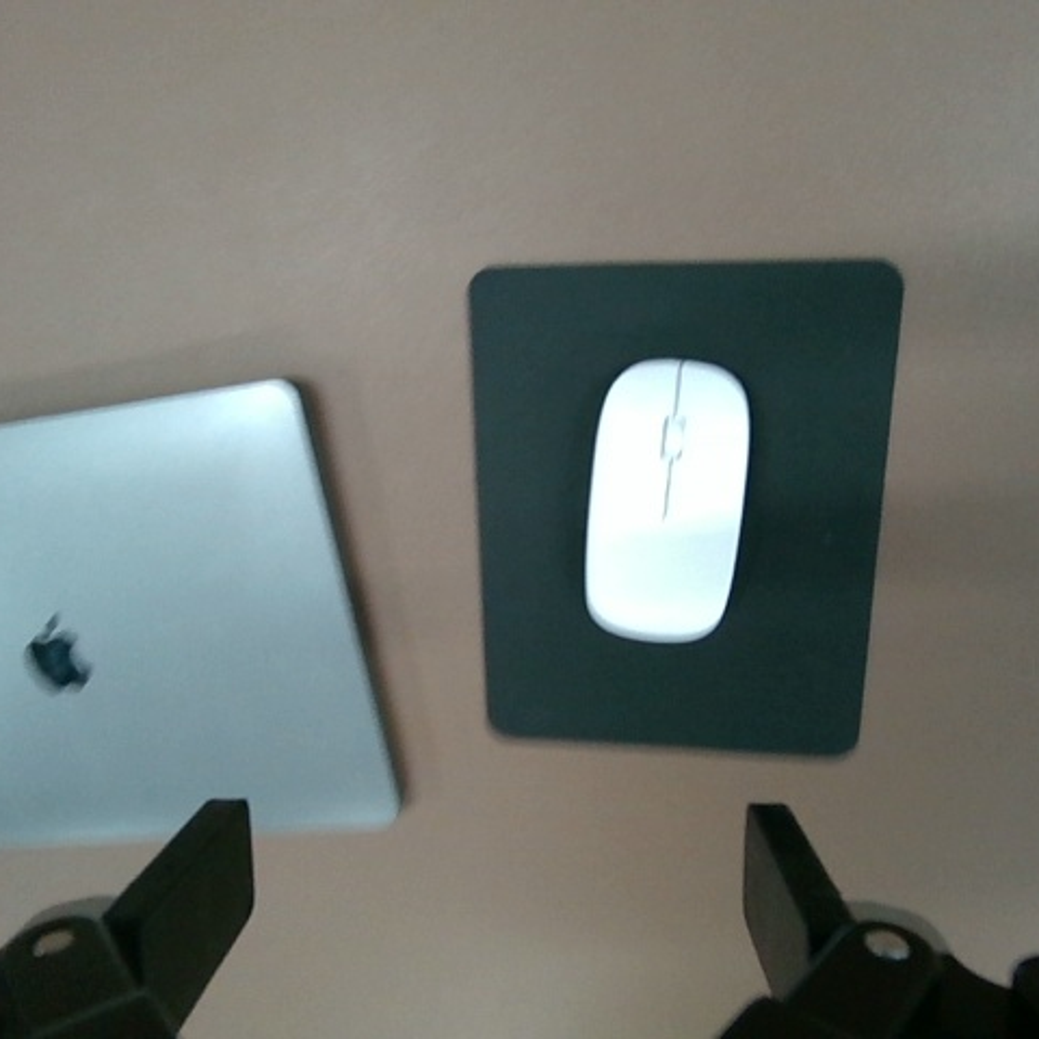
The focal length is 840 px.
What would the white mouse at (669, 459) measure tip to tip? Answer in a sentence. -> The longest side of the white mouse at (669, 459) is approximately 11.4 cm.
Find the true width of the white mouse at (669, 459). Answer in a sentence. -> Side to side, the width of the white mouse at (669, 459) is about 5.7 cm.
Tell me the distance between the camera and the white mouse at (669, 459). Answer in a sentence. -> From the lens, the white mouse at (669, 459) is about 31.4 cm away.
